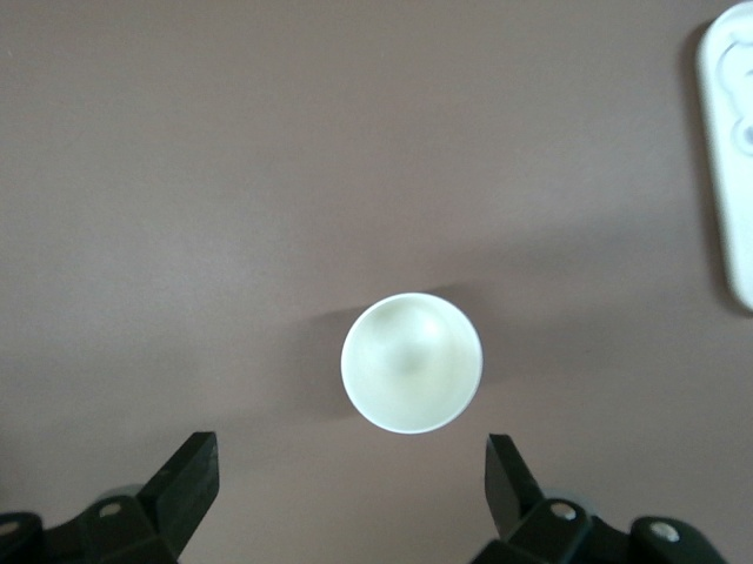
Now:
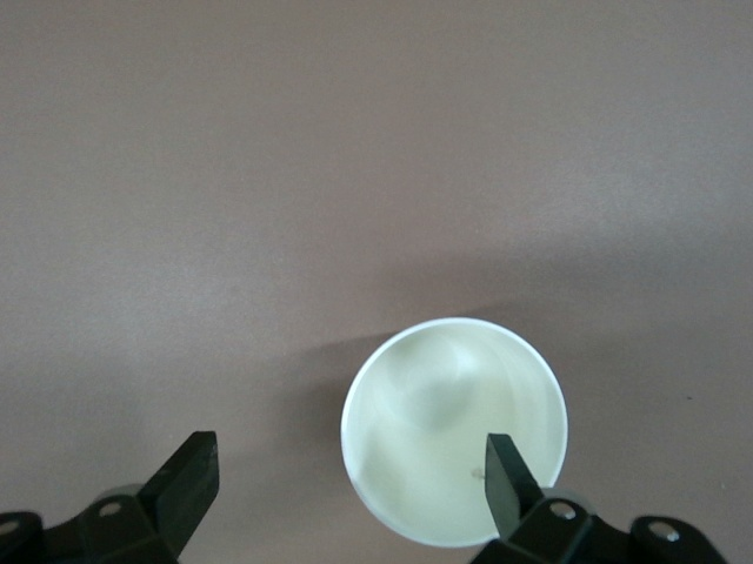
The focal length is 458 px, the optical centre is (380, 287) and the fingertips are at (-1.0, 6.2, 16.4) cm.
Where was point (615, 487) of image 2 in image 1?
[532, 415]
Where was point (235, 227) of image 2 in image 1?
[262, 227]
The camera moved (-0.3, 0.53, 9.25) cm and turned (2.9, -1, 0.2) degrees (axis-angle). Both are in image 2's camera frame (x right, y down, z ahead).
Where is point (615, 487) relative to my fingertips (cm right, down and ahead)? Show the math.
Same point in image 1: (532, 415)
Lens distortion: small
Without the rotation = (532, 415) rotated by (-2.9, 1, -0.2) degrees = (544, 441)
Parallax in x = 544 - 615 = -71 px
Pixels from centre = 544 - 380 = 164 px
Depth = (focal length * move right - pixels from centre * move ahead) / parallax = (458 * (-0.3) - 164 * 9.25) / (-71) = (-137.4 - 1517) / (-71) = -1654.4 / (-71) = 23.3 cm
Right of the camera ~ 12.1 cm
Down from the camera ~ 10.4 cm
Offset = (right, down, depth) - fingertips = (12.1, 10.4, 23.3) - (-1.0, 6.2, 16.4) = (13.1, 4.2, 6.9) cm
Is that point where the fingertips would close? no
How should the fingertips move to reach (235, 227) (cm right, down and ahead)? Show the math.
Same point in image 1: (262, 227)
Lens distortion: small
Without the rotation = (262, 227) rotated by (-2.9, 1, -0.2) degrees = (271, 251)
Parallax in x = 271 - 235 = 36 px
Pixels from centre = 271 - 380 = -109 px
Depth = (focal length * move right - pixels from centre * move ahead) / parallax = (458 * (-0.3) - (-109) * 9.25) / 36 = (-137.4 - (-1008.25)) / 36 = 870.85 / 36 = 24.2 cm
Right of the camera = (x - centre x) * depth / focal length = (235 - 380) * 24.2 / 458 = -7.7 cm
Down from the camera = (y - centre y) * depth / focal length = (227 - 287) * 24.2 / 458 = -3.2 cm
Offset = (right, down, depth) - fingertips = (-7.7, -3.2, 24.2) - (-1.0, 6.2, 16.4) = (-6.7, -9.4, 7.8) cm
Is that point where the fingertips would close? no
